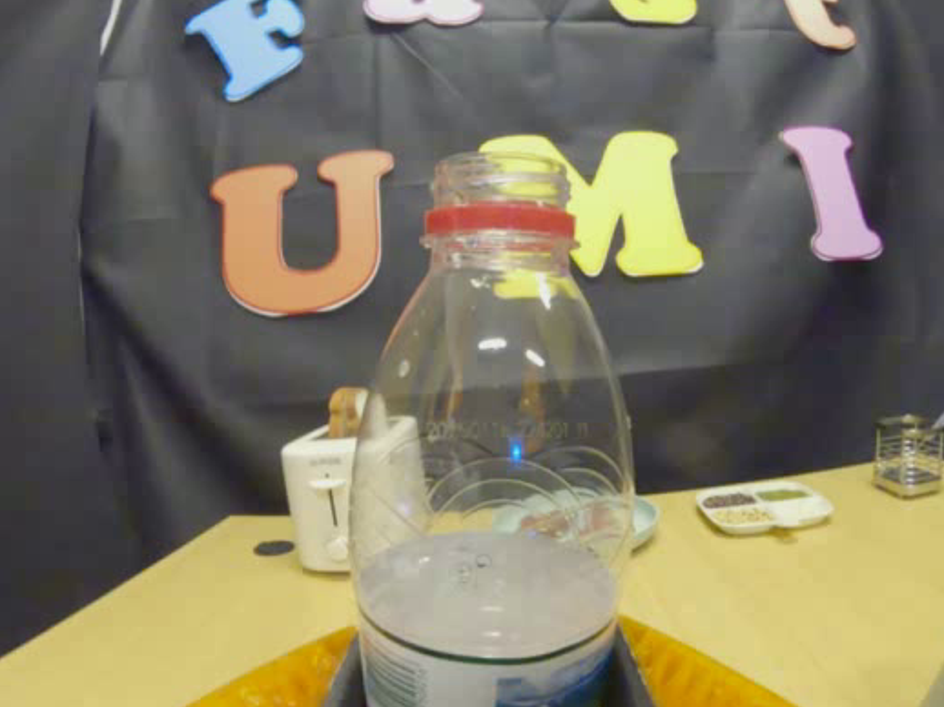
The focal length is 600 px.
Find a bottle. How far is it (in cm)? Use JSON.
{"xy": [491, 476], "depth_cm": 10.4}
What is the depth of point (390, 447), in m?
0.11
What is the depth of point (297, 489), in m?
0.61
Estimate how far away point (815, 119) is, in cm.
87.9
